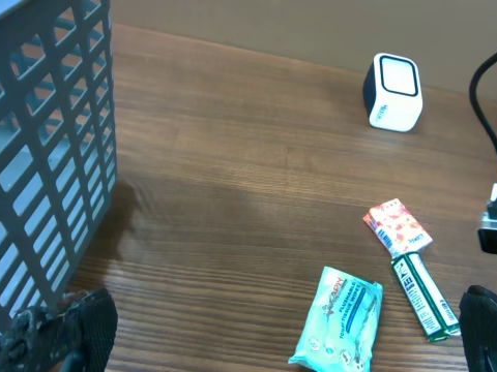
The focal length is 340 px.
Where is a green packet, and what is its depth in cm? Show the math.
Position in the image: (439, 323)
Endpoints: (411, 304), (439, 290)
Apparent span = √((439 - 411)² + (304 - 290)²) = 31 px
Actual span ≈ 3.4 cm
Distance = focal length × actual span / apparent span = 340 × 3.4 / 31 = 37.3 cm
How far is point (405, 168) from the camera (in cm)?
55.3
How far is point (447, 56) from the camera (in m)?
0.708
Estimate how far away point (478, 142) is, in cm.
65.7
